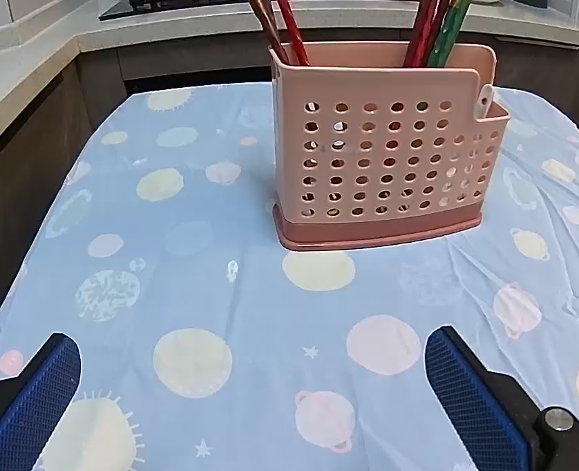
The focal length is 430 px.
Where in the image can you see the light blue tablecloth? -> 249,326
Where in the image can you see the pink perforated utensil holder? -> 387,153
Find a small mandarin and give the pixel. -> no small mandarin in this image
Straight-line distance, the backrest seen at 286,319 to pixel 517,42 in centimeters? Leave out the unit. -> no backrest in this image
